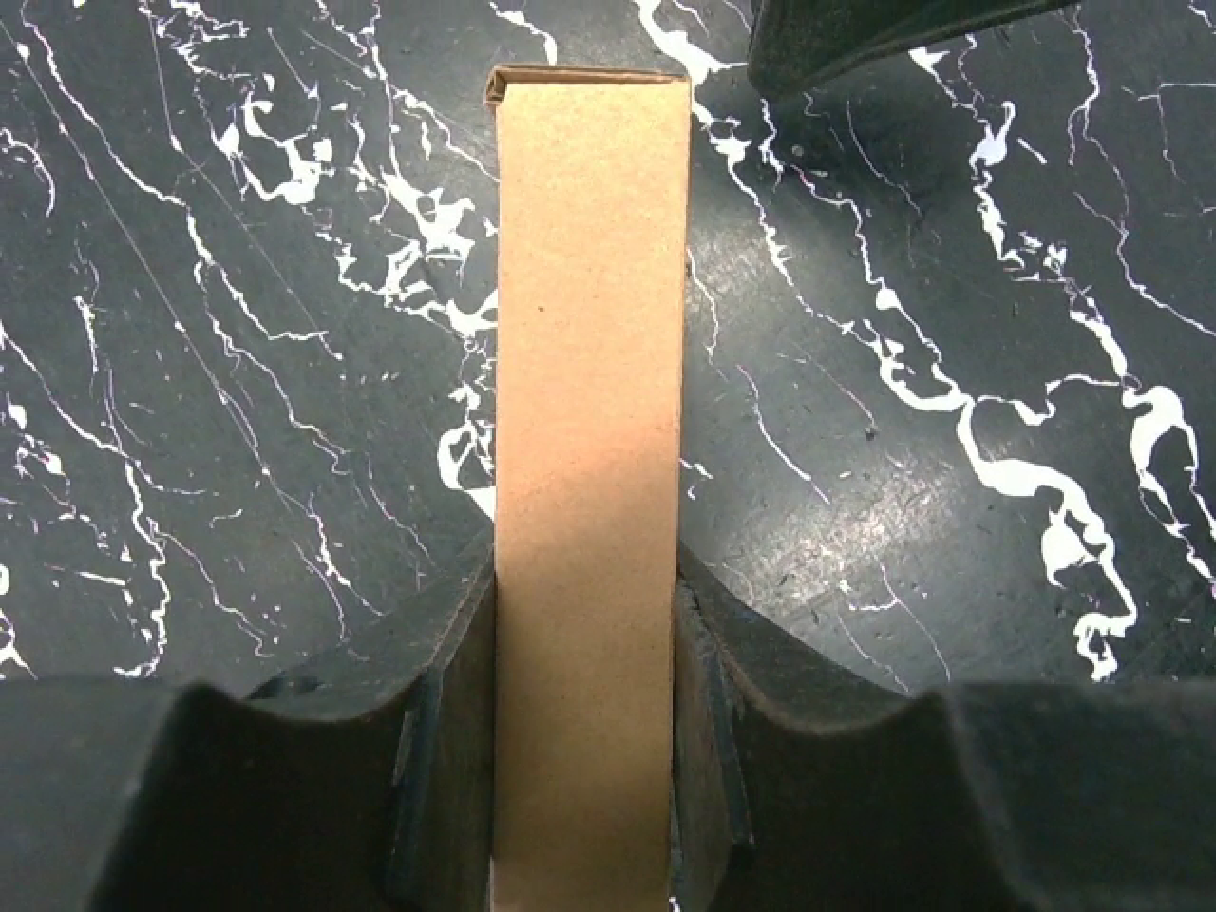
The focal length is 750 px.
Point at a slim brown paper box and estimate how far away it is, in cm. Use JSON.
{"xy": [593, 141], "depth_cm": 9.9}
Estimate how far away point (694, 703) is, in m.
0.10
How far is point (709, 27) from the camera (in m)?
0.24
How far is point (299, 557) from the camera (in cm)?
25.8
